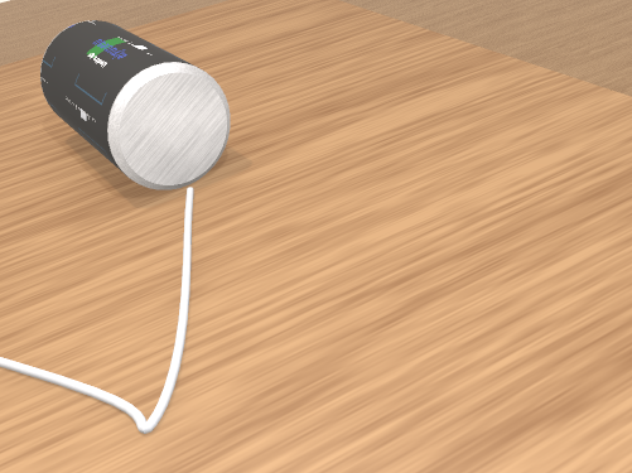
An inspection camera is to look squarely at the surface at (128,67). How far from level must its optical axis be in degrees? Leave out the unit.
74
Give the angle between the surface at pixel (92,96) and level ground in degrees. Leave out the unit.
55
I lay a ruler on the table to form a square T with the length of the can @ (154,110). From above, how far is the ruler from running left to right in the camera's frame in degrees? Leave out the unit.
28
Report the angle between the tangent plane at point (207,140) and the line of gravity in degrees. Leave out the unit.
0
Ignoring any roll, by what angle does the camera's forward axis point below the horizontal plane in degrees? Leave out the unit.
31
